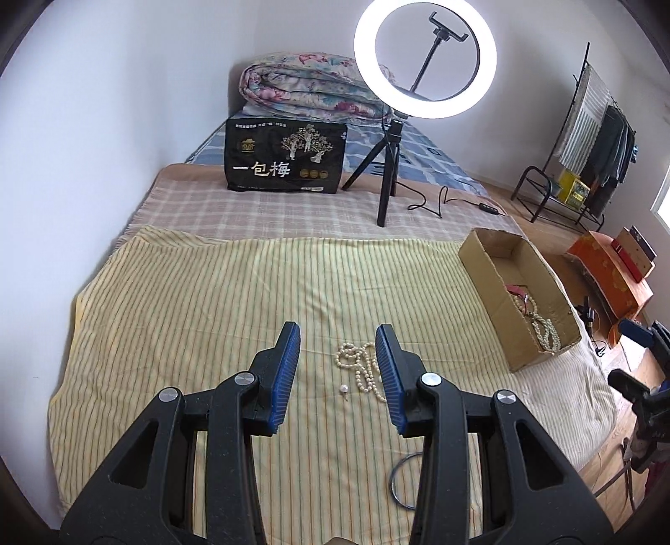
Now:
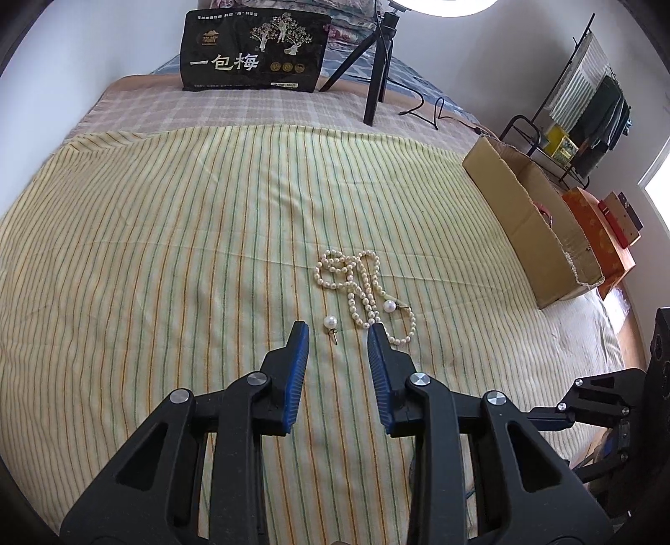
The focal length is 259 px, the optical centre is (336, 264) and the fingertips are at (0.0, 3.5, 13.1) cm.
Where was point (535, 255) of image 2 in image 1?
[508, 330]
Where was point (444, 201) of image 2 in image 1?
[435, 295]
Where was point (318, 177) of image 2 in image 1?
[339, 286]
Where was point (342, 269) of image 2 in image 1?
[353, 356]
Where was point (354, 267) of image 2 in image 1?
[360, 354]
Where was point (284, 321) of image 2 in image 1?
[316, 387]
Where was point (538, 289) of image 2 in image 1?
[510, 357]
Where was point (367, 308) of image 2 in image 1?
[367, 380]
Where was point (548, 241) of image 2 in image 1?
[517, 319]
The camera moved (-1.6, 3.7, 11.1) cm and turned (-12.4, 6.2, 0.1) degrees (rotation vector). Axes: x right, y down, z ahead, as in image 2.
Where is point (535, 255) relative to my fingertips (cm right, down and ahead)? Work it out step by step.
In image 1: (508, 330)
Lens distortion: too large to triangulate
Depth ~ 23.6 cm
Right of the camera ~ 23.3 cm
Down from the camera ~ -1.1 cm
From the fingertips = (right, down, depth) - fingertips = (23.3, -1.1, 23.6) - (0.0, 3.5, 13.1) = (23.3, -4.6, 10.5) cm
Would the fingertips close on that exact spot? no
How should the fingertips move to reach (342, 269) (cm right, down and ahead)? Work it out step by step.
In image 1: (353, 356)
Lens distortion: too large to triangulate
Depth ~ 18.3 cm
Right of the camera = (x - centre x) * depth / focal length = (342 - 336) * 18.3 / 259 = 0.4 cm
Down from the camera = (y - centre y) * depth / focal length = (269 - 264) * 18.3 / 259 = 0.4 cm
From the fingertips = (right, down, depth) - fingertips = (0.4, 0.4, 18.3) - (0.0, 3.5, 13.1) = (0.4, -3.1, 5.2) cm
Would the fingertips close on that exact spot? no
